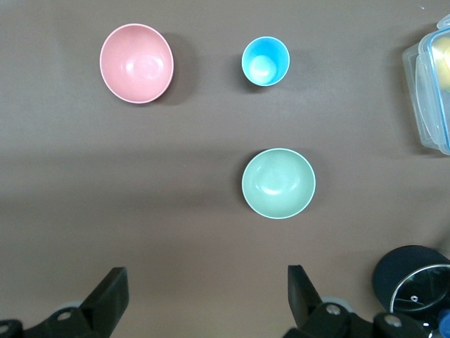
Query: Would you mind estimating how wide the green bowl located at (278, 179) is? Answer in centimeters.
Result: Probably around 13.7 cm.
Query: How long would a straight line from the blue bowl located at (266, 59) to the green bowl located at (278, 179) be? Answer in centimeters.
Result: About 23.0 cm, straight-line.
